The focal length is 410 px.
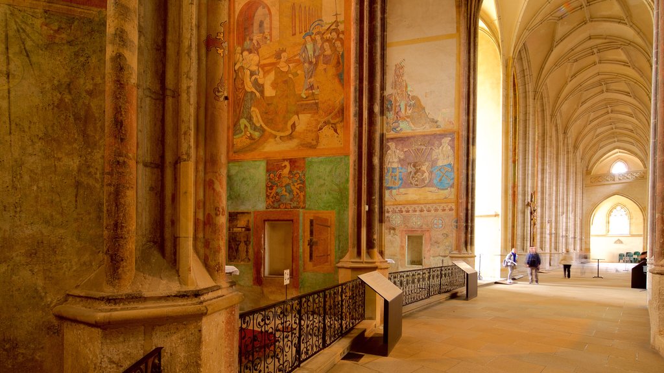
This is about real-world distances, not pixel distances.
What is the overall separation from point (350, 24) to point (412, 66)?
23.0 ft

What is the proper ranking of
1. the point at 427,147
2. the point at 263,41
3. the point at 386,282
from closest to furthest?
the point at 386,282, the point at 263,41, the point at 427,147

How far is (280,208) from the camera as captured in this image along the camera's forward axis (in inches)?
350

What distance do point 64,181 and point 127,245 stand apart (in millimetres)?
773

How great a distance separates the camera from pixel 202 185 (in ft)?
10.3

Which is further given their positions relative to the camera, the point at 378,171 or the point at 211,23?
the point at 378,171

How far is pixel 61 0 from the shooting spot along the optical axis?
2.98 m

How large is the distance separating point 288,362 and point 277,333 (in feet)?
6.27

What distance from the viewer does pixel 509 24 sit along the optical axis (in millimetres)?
19500

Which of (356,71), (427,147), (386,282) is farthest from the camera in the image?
(427,147)

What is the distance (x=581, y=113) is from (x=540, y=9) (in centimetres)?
2085

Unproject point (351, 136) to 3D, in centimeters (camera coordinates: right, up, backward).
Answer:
(37, 96, -799)

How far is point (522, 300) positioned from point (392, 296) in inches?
276

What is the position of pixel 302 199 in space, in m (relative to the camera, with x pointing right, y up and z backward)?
(-0.62, -0.26, -8.67)

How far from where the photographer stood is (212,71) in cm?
327

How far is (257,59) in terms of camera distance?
369 inches

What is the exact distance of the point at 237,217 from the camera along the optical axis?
9266 millimetres

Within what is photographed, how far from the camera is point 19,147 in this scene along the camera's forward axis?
2844mm

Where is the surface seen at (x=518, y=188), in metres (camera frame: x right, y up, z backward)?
(10.63, -0.13, -23.62)

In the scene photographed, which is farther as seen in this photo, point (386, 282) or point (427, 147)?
point (427, 147)

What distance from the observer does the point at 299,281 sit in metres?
8.54

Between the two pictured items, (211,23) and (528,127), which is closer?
(211,23)

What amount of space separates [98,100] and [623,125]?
4914 centimetres
